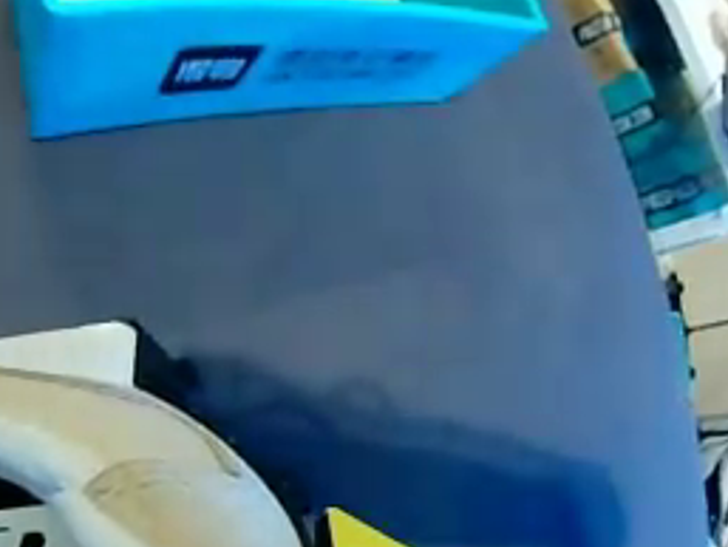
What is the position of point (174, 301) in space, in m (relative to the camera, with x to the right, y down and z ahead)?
(-0.122, 0.018, 0.370)

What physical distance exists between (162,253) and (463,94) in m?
0.345

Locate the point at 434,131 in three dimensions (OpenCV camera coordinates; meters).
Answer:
(0.067, -0.129, 0.535)

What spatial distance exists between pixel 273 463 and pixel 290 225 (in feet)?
0.555

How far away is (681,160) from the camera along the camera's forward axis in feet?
4.506

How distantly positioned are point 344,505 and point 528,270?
0.288 meters

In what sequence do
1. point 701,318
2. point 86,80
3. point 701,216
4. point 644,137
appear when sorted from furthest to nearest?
point 701,318
point 644,137
point 701,216
point 86,80

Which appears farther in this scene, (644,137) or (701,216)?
(644,137)

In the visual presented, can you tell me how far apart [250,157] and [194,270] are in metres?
0.098

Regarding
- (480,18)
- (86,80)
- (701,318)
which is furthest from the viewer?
(701,318)

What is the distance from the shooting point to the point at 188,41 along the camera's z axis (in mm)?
299

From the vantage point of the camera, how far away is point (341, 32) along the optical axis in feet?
1.153

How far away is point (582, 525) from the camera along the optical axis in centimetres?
53.5

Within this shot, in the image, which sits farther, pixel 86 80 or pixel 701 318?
pixel 701 318

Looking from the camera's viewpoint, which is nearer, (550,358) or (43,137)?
(43,137)

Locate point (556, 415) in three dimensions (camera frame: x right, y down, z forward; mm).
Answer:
(187, 133, 541)

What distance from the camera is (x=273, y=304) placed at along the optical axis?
1.340 ft

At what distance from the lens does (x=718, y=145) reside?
1.203m

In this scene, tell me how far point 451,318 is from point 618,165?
382mm

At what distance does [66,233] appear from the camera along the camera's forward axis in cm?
34.1

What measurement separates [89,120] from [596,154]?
0.575 metres

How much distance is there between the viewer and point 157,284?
0.366 meters

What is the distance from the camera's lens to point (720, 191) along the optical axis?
4.312ft
